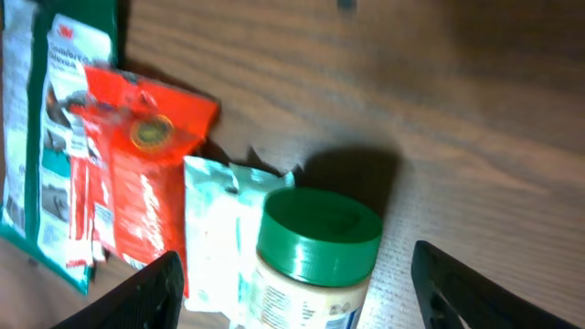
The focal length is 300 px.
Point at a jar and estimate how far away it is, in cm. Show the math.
Pixel: (320, 234)
Edge pixels: (257, 255), (370, 273)
Size in the image = √((370 − 257)² + (273 − 255)²) = 114 px
True size ≈ 5.7 cm
Depth = focal length × true size ÷ size in the image = 300 × 5.7 ÷ 114 = 15.0 cm
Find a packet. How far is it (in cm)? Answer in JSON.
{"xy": [228, 190], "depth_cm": 19.6}
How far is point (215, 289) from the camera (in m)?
0.218
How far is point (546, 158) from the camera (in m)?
0.148
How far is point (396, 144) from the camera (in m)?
0.172
